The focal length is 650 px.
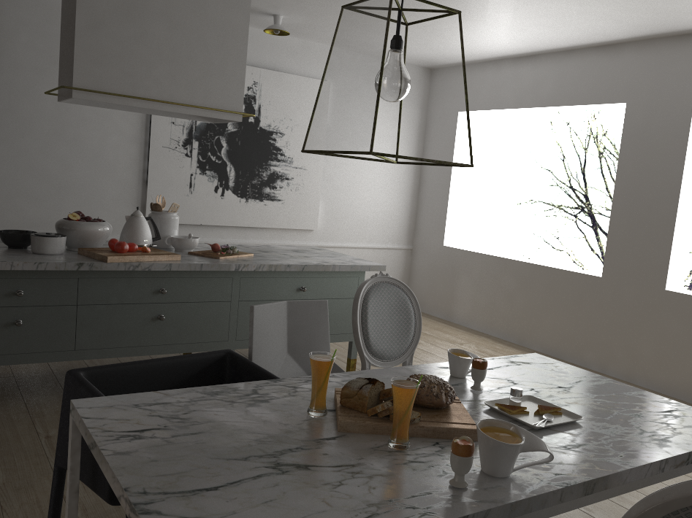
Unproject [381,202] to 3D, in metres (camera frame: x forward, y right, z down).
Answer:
(6.26, 0.34, -0.55)

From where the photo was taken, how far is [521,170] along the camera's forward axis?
19.4 feet

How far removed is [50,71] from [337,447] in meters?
4.04

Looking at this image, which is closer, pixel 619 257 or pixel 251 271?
pixel 251 271

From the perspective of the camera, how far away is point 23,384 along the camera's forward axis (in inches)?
133

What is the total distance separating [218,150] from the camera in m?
5.25

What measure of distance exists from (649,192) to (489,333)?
1.86 m

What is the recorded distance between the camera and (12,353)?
2.96m

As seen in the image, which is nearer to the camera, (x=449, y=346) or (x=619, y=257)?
(x=619, y=257)

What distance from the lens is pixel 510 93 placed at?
5.49 m

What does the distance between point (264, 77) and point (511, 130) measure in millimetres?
2325

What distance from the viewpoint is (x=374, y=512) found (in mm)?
1240

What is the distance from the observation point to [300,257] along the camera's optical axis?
3.90 m

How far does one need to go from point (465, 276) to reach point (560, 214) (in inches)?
39.1

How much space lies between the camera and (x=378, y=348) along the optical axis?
272cm

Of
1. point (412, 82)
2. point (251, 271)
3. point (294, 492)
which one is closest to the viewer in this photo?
point (294, 492)

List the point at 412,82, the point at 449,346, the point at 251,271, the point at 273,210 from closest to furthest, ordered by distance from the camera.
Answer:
1. the point at 251,271
2. the point at 449,346
3. the point at 273,210
4. the point at 412,82

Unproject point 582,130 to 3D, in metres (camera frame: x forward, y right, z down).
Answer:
(5.37, 1.96, -1.07)

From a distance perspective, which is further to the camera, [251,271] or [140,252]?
[251,271]

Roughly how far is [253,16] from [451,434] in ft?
13.4

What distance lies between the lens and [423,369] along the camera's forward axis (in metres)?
2.25

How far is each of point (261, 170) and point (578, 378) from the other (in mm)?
3703

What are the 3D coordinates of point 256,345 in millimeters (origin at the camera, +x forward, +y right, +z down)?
(2298, -316, 307)
